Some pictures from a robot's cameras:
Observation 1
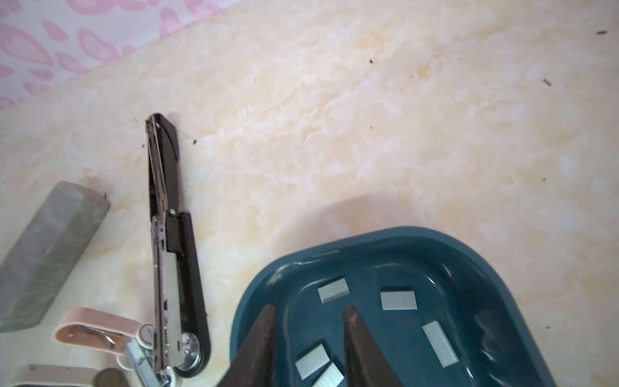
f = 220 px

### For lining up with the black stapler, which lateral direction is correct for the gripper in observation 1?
left

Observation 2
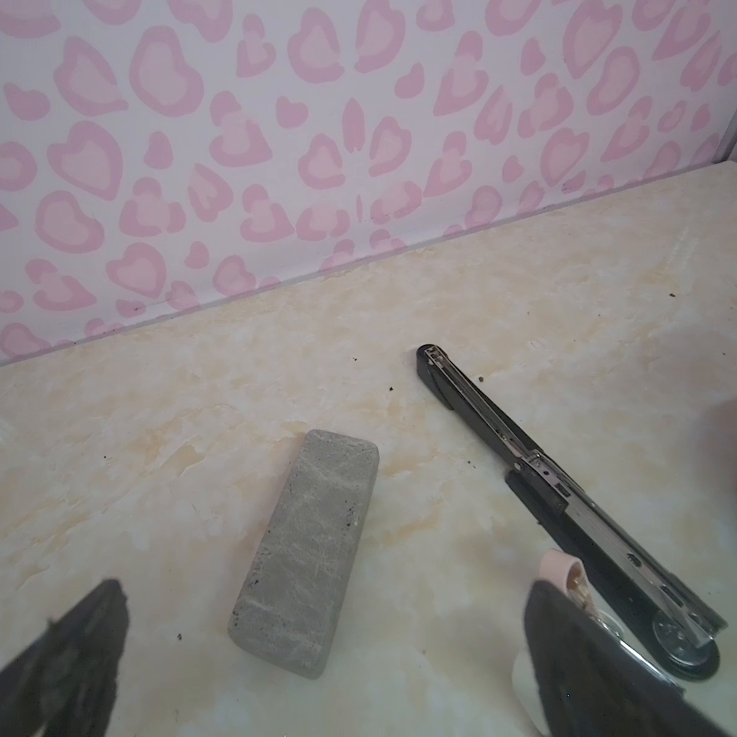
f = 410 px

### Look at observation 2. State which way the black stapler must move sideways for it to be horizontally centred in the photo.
left

